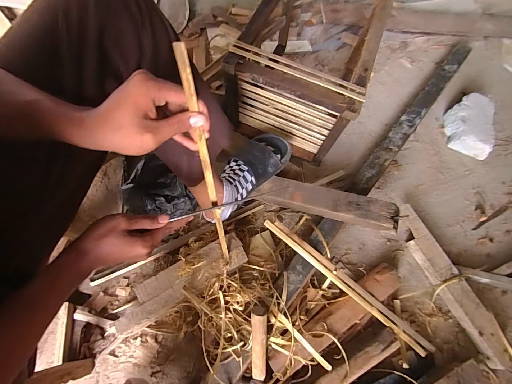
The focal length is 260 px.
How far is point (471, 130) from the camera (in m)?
0.829
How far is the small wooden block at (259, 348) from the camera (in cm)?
51.2
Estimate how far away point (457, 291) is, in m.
0.642
